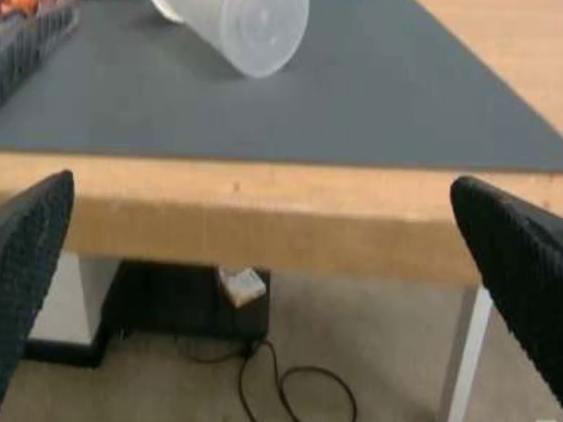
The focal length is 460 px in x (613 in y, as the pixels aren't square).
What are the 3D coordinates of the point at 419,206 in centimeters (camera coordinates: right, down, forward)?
(4.7, -0.2, 16.9)

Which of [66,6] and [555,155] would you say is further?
[66,6]

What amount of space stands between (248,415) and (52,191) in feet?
3.258

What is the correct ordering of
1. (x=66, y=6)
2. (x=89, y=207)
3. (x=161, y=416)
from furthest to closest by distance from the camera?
(x=161, y=416), (x=66, y=6), (x=89, y=207)

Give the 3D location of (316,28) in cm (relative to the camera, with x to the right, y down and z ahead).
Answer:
(2.7, -10.7, 36.1)

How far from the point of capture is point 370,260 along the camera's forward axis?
17.2cm

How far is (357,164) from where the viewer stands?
0.190 metres

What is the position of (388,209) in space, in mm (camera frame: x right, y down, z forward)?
(36, -1, 167)

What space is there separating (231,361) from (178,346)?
0.456ft

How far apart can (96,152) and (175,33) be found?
0.559ft

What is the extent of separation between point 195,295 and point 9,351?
1.118 metres

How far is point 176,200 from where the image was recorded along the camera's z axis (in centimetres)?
16.9

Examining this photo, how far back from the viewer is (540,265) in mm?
98

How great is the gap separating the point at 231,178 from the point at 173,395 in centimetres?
95.3

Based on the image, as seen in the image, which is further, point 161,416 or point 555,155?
point 161,416

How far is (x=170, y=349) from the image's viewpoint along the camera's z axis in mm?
1149

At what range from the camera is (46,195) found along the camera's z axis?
9.6 cm

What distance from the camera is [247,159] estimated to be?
0.192 metres

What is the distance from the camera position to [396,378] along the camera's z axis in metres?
1.153

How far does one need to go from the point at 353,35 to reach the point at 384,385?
90.6 cm

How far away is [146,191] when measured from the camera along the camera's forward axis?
172 mm

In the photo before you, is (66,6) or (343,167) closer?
(343,167)

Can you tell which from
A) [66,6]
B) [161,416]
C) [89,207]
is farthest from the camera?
[161,416]
